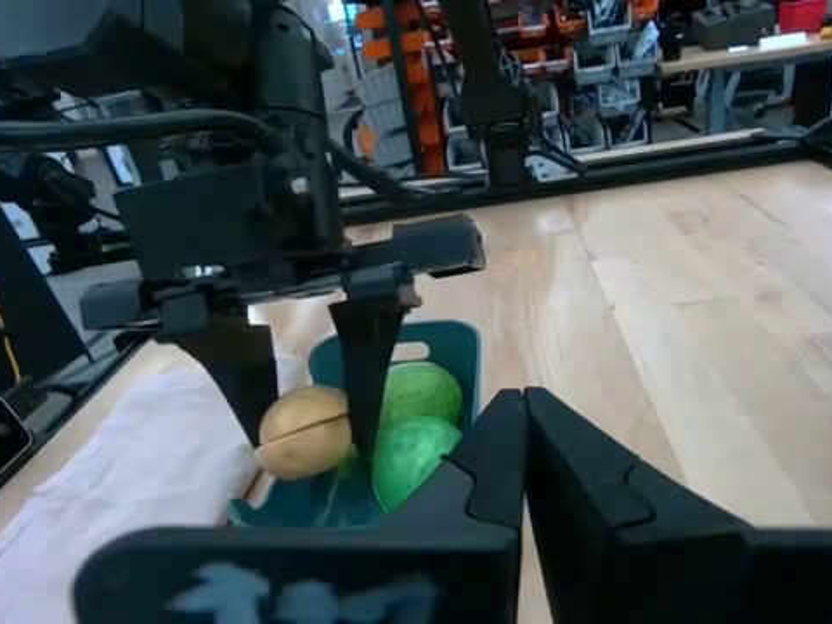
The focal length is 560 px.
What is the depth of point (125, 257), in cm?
76.0
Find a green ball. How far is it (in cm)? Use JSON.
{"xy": [418, 441], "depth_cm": 27.0}
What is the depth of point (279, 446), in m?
0.239
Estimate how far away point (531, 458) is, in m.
0.086
